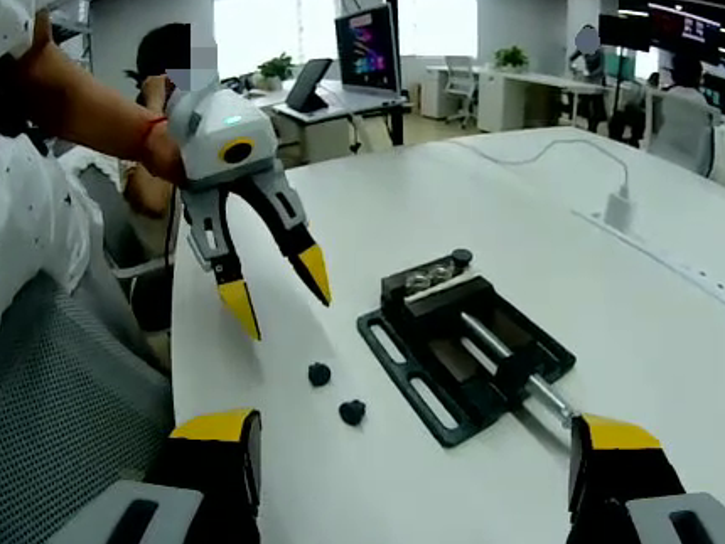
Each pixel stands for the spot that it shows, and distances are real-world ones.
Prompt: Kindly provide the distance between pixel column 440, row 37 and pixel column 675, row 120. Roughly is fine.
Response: 379cm

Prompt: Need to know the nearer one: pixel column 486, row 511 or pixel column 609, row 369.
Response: pixel column 486, row 511

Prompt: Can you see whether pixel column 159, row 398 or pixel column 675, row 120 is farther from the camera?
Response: pixel column 675, row 120

